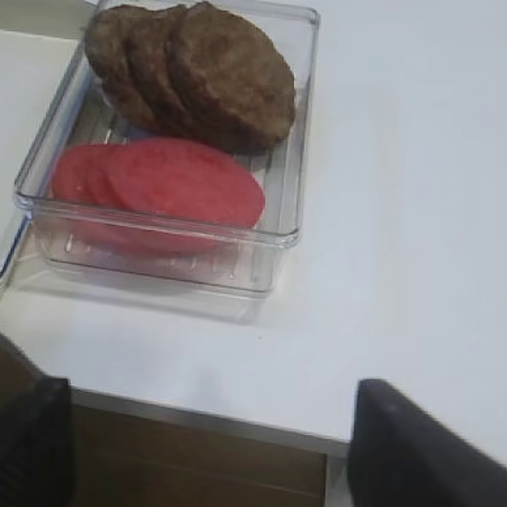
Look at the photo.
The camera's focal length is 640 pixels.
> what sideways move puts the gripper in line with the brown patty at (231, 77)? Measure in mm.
right by 11 millimetres
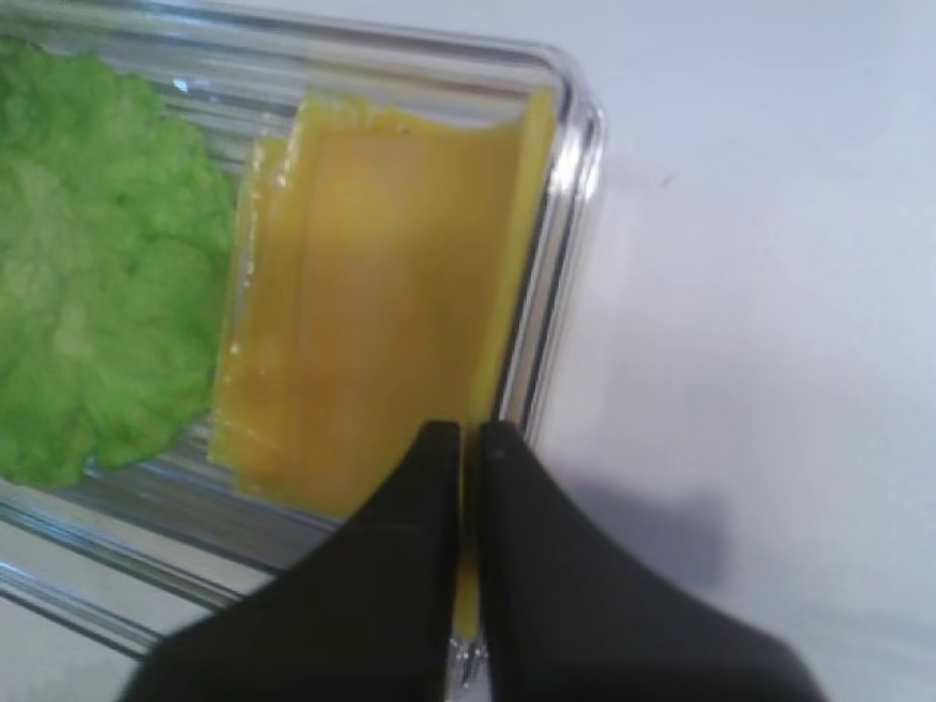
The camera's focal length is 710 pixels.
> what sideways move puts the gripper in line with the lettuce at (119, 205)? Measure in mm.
left by 93 millimetres
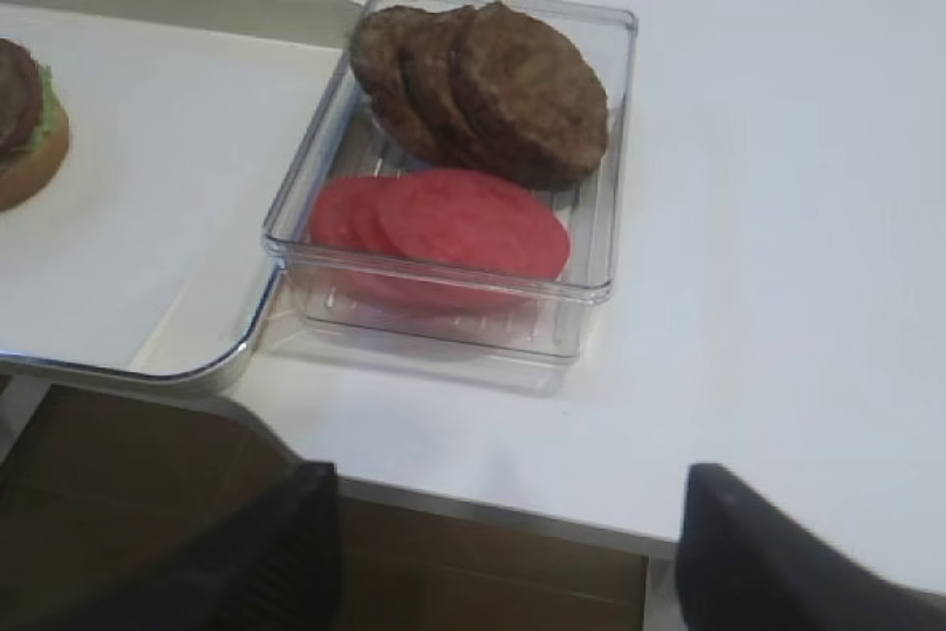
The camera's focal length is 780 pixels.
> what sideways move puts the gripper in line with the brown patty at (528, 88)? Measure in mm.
right by 8 millimetres
